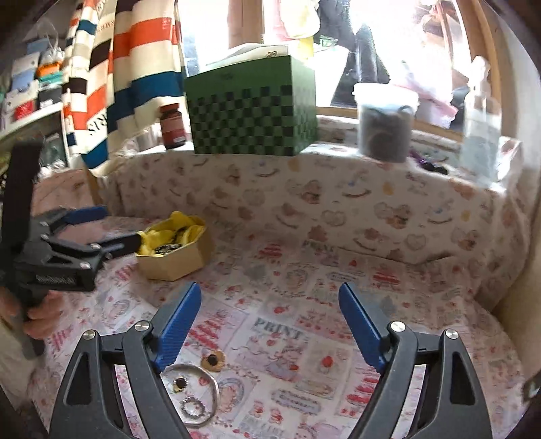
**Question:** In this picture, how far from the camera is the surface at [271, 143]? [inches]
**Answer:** 10.0

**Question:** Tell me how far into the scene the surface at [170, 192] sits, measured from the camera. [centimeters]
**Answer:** 43.5

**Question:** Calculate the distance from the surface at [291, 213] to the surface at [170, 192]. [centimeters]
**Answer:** 29.2

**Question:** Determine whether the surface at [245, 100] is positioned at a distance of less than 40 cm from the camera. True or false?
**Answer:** True

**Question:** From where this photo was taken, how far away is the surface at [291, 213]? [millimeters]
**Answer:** 327

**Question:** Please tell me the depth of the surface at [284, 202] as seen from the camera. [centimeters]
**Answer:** 32.1

